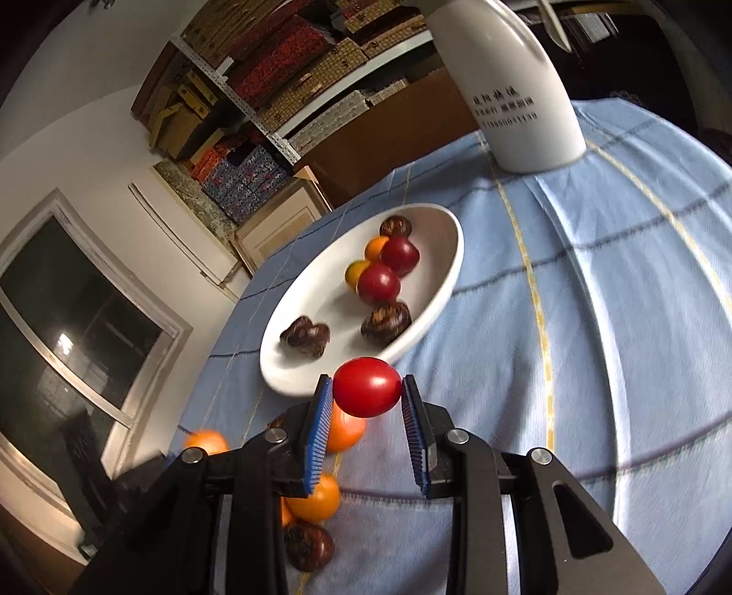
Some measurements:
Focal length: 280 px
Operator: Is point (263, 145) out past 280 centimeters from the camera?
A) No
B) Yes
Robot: A) No
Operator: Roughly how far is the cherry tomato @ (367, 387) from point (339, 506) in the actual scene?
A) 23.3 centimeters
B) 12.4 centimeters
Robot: B) 12.4 centimeters
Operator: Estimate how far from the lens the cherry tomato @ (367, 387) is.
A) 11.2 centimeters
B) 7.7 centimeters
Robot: A) 11.2 centimeters
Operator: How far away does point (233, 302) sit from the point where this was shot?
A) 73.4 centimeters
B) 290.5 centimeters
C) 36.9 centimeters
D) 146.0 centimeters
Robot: D) 146.0 centimeters
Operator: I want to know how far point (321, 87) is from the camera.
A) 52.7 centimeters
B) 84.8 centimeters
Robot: B) 84.8 centimeters
